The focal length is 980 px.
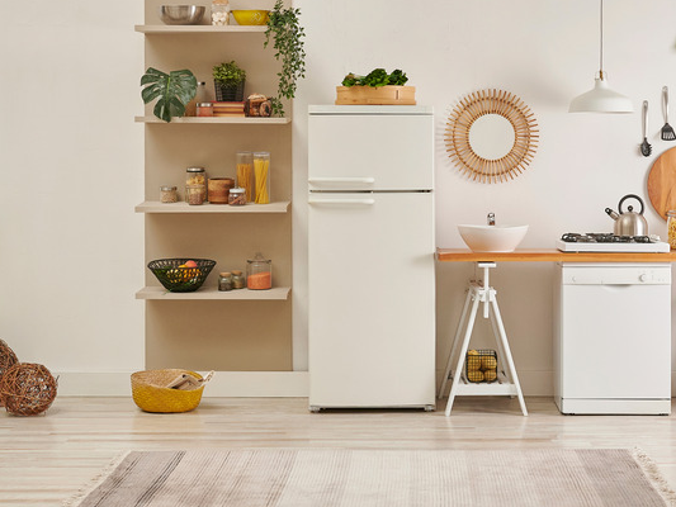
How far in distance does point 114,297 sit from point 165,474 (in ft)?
5.62

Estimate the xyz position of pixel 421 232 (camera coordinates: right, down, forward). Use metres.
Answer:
(0.40, -0.10, 4.70)

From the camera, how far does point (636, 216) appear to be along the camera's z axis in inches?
191

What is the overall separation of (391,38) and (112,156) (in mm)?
1609

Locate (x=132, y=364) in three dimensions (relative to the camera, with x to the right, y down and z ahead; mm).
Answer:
(-1107, 599, 5367)

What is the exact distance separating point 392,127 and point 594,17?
130 cm

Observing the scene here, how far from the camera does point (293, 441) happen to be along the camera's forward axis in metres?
4.36

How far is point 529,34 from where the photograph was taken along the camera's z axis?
5069mm

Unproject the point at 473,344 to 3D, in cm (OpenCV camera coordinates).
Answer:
(72, 48, 521)

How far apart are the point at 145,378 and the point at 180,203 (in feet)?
3.02

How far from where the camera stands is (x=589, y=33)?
5044mm

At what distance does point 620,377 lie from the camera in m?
4.66

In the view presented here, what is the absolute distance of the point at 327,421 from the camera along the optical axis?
15.5 feet

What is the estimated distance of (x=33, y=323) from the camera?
5.40m

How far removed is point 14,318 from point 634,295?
3.26m

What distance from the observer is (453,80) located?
5.10 m

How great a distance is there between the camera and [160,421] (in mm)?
4724

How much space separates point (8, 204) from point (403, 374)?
2335mm
